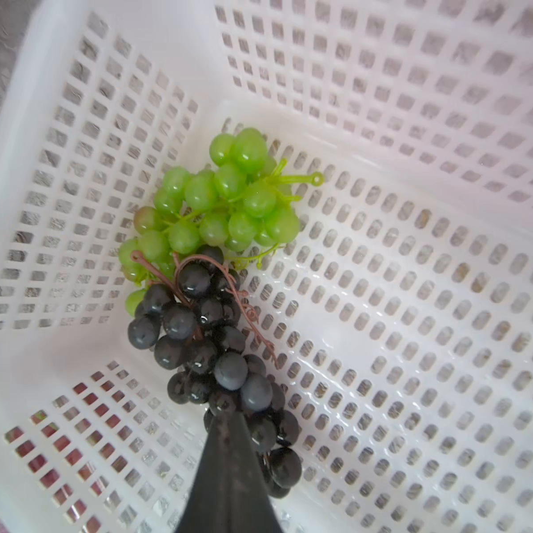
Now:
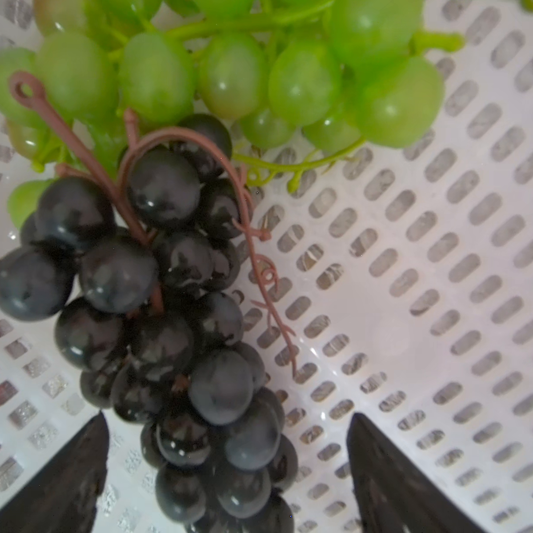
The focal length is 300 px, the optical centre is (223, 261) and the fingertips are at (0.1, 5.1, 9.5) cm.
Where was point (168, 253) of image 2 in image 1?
[199, 309]
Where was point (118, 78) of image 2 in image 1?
[168, 241]
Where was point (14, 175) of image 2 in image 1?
[125, 290]
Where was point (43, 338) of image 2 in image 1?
[144, 375]
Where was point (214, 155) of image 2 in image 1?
[211, 262]
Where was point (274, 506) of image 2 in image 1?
[286, 453]
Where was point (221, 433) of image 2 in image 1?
[238, 394]
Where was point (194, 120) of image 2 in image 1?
[203, 248]
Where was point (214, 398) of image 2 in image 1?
[225, 377]
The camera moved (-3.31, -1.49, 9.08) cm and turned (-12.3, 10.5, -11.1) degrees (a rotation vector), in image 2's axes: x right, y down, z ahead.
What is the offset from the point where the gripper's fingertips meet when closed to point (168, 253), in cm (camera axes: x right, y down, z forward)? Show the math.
Match in image 1: (199, 309)
Lens distortion: small
Without the rotation = (199, 309) rotated by (12.3, -10.5, 11.1) degrees = (140, 234)
Parallax in x = 140 - 168 = -28 px
Pixels from centre = 140 - 223 = -83 px
Depth = (focal length * move right - pixels from centre * move ahead) / parallax = (300 * (-3.31) - (-83) * 9.08) / (-28) = (-993 - (-753.64)) / (-28) = -239.36 / (-28) = 8.5 cm
Right of the camera = (x - centre x) * depth / focal length = (168 - 223) * 8.5 / 300 = -1.6 cm
Down from the camera = (y - centre y) * depth / focal length = (253 - 261) * 8.5 / 300 = -0.2 cm
Offset = (right, down, depth) - fingertips = (-1.6, -0.2, 8.5) - (0.1, 5.1, 9.5) = (-1.7, -5.3, -1.0) cm
Is that point where the fingertips would close? no
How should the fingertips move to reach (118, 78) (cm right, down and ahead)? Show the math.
Match in image 1: (168, 241)
Lens distortion: small, but non-square pixels can throw off triangulation
Depth by eye: about 7.6 cm
Right of the camera: about -2.7 cm
Down from the camera: about -4.3 cm
Offset = (right, down, depth) - fingertips = (-2.7, -4.3, 7.6) - (0.1, 5.1, 9.5) = (-2.8, -9.4, -1.9) cm
Is that point where the fingertips would close? no
